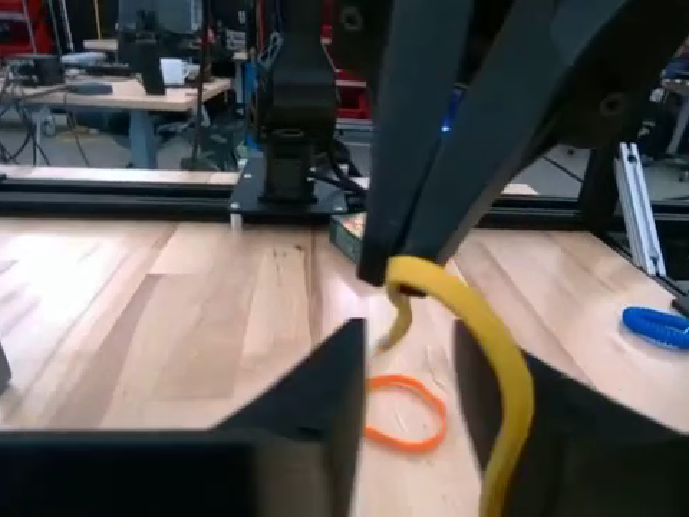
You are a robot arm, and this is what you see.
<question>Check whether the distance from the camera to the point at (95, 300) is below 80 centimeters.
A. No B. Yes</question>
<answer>B. Yes</answer>
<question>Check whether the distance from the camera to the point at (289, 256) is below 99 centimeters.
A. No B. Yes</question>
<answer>B. Yes</answer>
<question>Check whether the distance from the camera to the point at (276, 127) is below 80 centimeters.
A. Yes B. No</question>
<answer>A. Yes</answer>
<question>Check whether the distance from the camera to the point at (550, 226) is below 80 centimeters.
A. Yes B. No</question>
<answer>A. Yes</answer>
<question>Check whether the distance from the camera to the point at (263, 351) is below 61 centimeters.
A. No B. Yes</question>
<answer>B. Yes</answer>
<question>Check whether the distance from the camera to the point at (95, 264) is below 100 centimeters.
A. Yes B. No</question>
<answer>A. Yes</answer>
